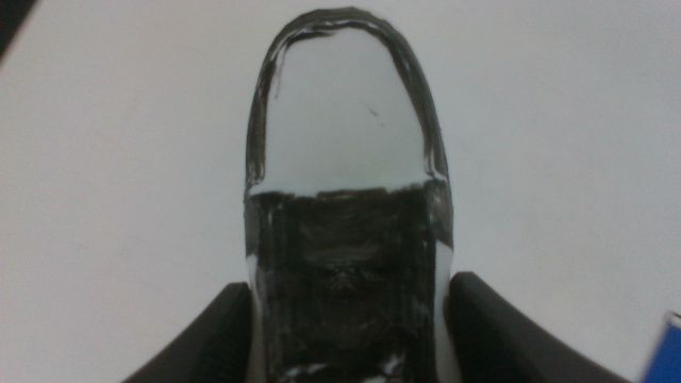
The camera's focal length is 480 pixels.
- Quick sanity check: the spot at (254, 246) more than 0.05 m out from the camera? Yes or no?
- Yes
- How far back from the lens is the shoe at (341, 160), in m?
- Around 0.10 m
- Checking: how far is the spot at (380, 245) from my camera right now, in m?
- Around 0.09 m
